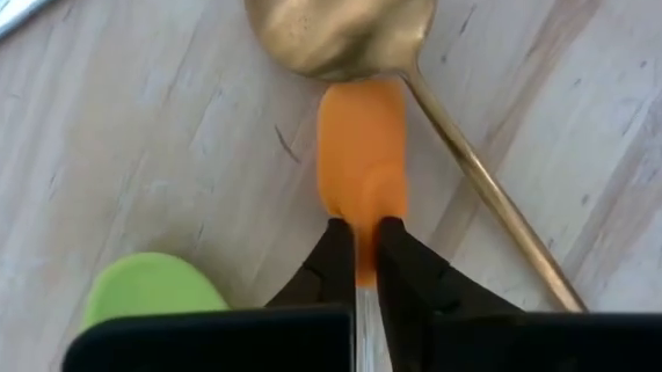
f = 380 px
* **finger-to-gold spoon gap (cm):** 6.3
